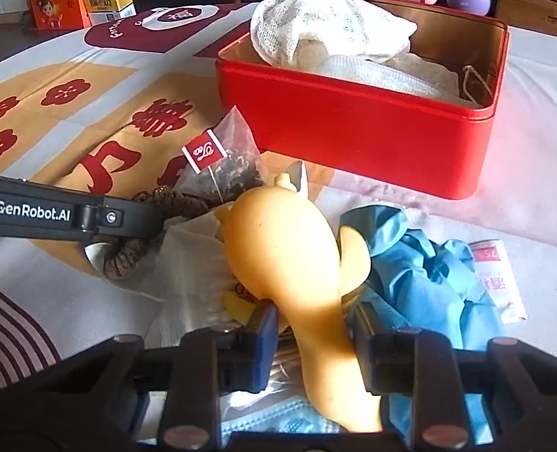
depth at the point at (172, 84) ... 38 centimetres
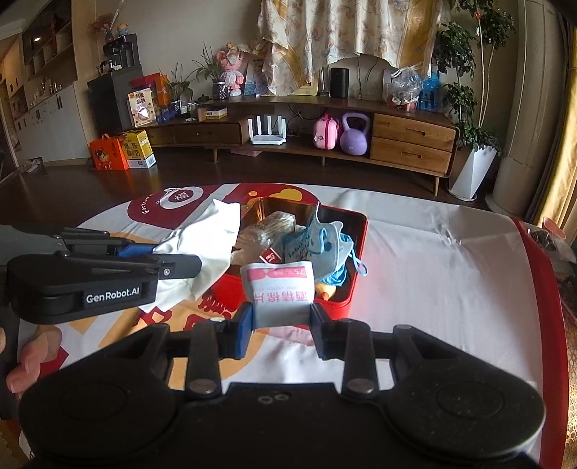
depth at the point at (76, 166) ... 232 centimetres
